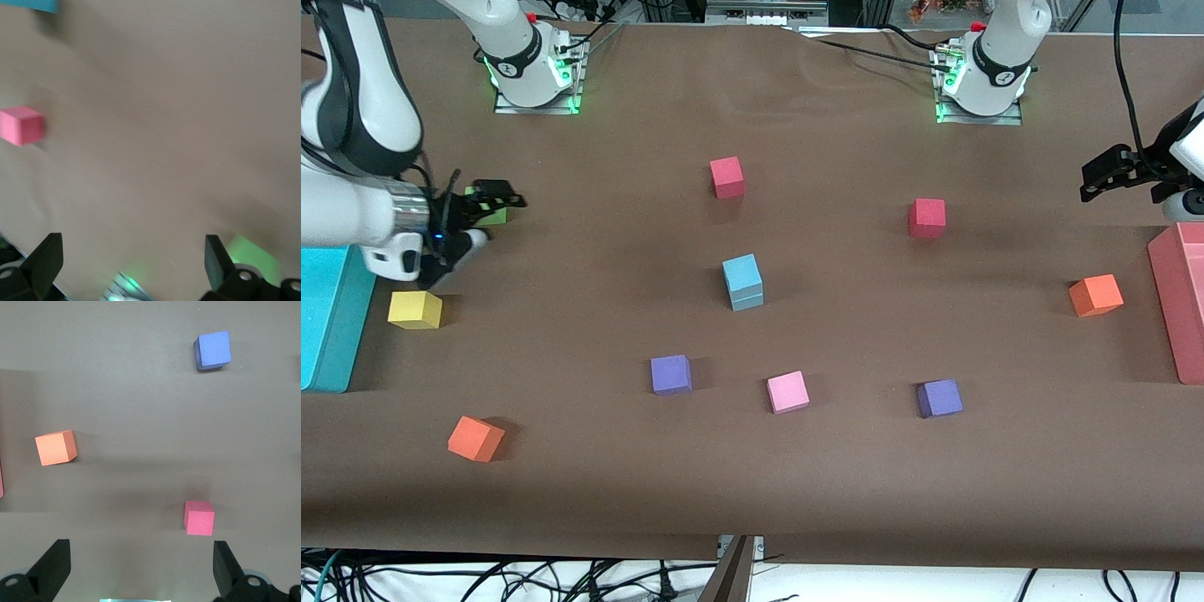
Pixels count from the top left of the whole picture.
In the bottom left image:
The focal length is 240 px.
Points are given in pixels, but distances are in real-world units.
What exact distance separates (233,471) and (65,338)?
48.8 cm

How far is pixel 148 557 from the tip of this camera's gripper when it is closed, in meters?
0.510

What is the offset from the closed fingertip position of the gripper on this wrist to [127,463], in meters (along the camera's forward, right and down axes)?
(0.418, -0.050, -0.035)

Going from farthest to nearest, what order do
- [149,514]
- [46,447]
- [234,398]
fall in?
1. [149,514]
2. [234,398]
3. [46,447]

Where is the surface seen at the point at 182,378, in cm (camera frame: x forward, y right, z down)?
(54.4, 7.3, -16.2)

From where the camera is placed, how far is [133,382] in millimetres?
547

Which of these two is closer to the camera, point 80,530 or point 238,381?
point 238,381

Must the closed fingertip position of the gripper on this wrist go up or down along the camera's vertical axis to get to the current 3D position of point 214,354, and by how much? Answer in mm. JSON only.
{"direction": "up", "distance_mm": 255}

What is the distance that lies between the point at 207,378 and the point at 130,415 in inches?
7.60

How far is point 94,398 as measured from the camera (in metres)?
0.554

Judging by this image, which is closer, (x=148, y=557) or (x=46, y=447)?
(x=46, y=447)

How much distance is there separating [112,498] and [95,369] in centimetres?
30.2

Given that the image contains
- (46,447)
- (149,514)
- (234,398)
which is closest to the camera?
(46,447)

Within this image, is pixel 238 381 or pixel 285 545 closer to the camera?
pixel 238 381

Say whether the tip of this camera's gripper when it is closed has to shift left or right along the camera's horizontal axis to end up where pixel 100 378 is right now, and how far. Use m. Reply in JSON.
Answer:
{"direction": "left", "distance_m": 0.107}

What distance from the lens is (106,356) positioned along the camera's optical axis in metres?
0.536

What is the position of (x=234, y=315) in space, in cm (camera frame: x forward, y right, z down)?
(51.7, 18.2, -29.4)

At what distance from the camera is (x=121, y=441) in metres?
0.572

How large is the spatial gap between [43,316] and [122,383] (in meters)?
0.215

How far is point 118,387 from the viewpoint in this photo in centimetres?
54.9

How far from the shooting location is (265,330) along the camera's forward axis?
52.2 centimetres

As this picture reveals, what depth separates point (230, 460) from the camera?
0.578 m

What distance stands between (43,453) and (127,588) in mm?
420

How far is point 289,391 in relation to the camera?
0.545 m

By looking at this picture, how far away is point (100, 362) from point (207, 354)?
0.233 metres

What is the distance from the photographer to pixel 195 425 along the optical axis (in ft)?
1.847

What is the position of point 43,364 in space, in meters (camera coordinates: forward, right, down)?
(0.541, -0.235, -0.191)
